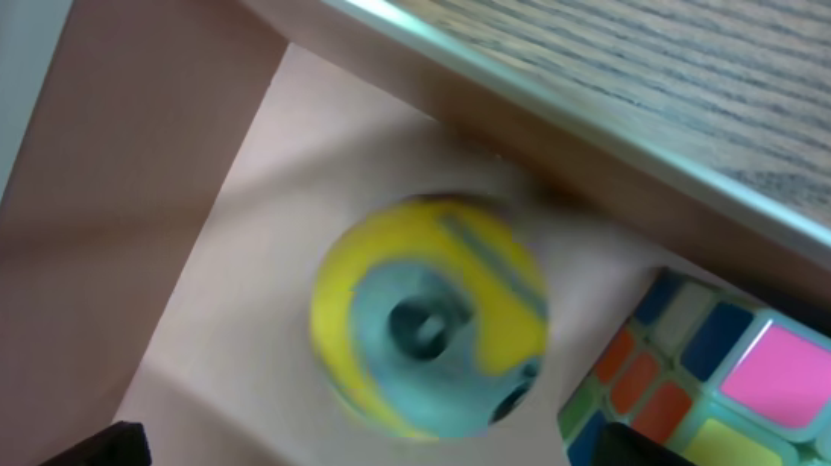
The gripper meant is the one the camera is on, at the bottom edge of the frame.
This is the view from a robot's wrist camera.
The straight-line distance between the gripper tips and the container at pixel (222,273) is 4 inches.
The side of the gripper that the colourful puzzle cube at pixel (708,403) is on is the right.
